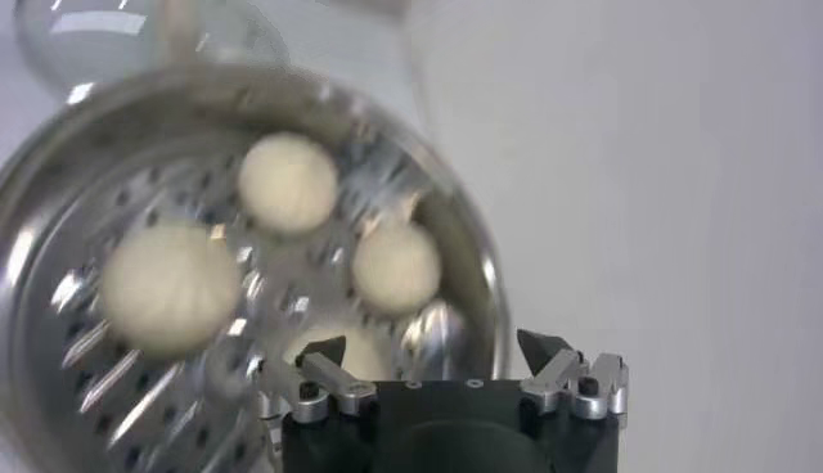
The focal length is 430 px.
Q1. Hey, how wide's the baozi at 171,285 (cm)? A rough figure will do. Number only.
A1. 7

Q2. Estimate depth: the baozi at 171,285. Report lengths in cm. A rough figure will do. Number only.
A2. 23

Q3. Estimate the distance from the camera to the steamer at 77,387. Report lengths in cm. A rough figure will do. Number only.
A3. 22

